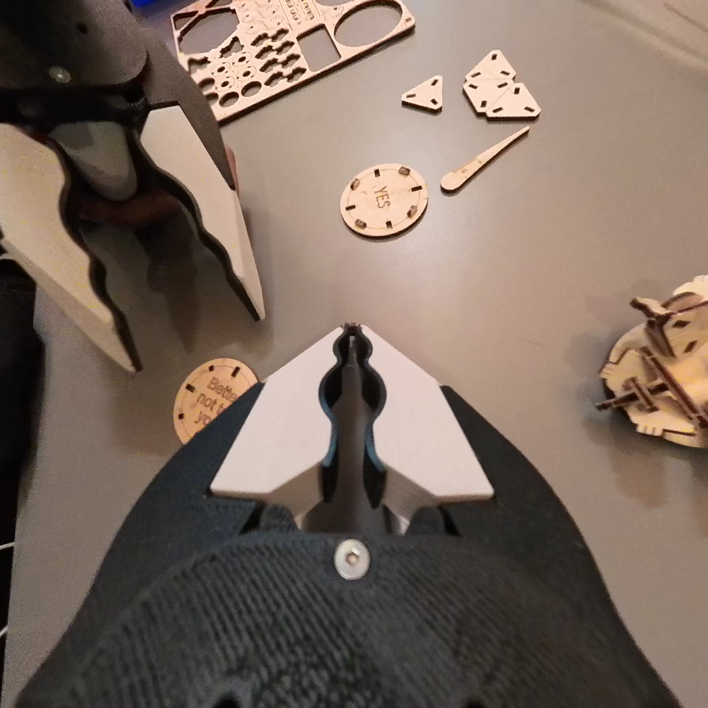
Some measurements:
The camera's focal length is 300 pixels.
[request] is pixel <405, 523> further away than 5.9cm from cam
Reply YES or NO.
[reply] YES
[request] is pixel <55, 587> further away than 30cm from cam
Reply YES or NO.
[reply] NO
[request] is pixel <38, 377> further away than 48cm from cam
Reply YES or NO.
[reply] NO
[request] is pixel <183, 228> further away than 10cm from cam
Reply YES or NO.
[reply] YES
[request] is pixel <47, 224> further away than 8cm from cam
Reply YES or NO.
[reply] YES
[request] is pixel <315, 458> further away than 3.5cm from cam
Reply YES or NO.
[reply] YES
